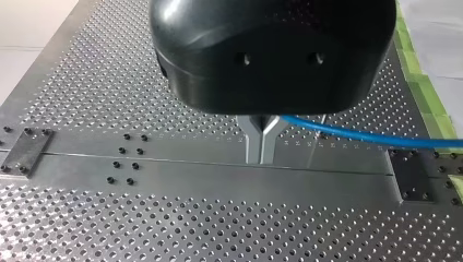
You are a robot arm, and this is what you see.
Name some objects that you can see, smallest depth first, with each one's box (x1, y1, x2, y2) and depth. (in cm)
- metal bracket plate: [388, 150, 434, 202]; 52.6 cm
- metal bracket plate: [0, 128, 54, 177]; 53.5 cm

